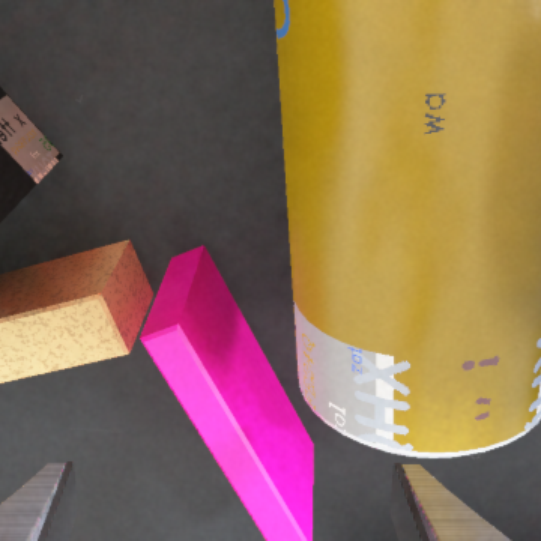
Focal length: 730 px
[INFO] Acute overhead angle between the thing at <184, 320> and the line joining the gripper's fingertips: 64°
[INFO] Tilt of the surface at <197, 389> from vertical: 90°
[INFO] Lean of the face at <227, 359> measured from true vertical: 0°
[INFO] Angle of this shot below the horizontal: 62°
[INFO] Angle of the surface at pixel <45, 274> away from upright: 0°
